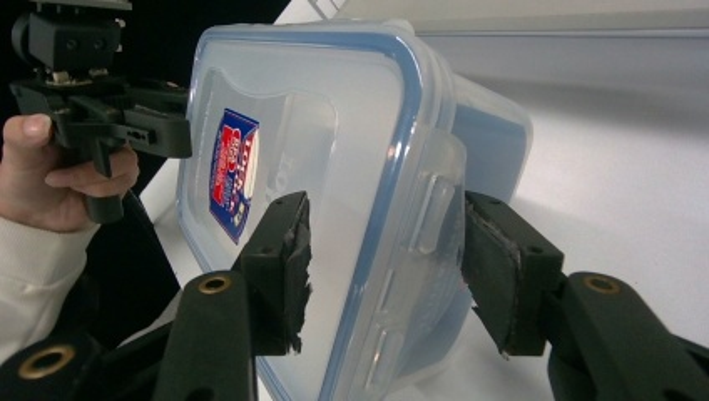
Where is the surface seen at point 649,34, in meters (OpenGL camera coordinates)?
(0.133, 0.075, -0.161)

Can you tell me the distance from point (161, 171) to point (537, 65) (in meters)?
0.436

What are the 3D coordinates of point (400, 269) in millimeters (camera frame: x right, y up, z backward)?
(12, -17, -89)

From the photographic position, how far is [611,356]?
5.1 cm

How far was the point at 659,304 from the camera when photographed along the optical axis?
12.0 cm

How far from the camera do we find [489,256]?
0.273 ft

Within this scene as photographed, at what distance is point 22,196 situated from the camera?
10.54 inches

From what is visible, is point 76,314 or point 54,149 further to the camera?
point 76,314

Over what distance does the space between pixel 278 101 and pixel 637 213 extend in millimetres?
148

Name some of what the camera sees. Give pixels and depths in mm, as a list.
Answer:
- clasp (435, 208): 88 mm

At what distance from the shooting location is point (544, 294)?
0.072m

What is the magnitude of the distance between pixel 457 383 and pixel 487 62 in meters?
0.177

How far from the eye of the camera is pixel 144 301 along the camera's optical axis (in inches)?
49.25

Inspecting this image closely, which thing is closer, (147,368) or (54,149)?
(147,368)

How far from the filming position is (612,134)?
0.506 ft

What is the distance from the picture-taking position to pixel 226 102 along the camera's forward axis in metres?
0.201

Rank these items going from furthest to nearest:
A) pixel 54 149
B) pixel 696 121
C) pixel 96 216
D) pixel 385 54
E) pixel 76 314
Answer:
pixel 76 314 → pixel 96 216 → pixel 54 149 → pixel 696 121 → pixel 385 54

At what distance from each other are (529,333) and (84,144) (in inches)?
11.44
